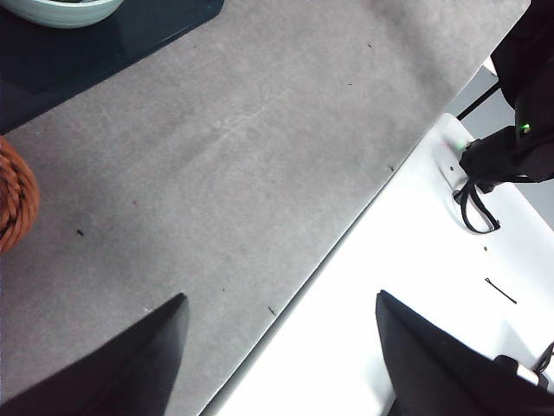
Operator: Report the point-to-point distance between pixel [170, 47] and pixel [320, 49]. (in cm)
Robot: ~17.3 cm
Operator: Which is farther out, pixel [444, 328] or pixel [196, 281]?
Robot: pixel [444, 328]
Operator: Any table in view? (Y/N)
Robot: Y
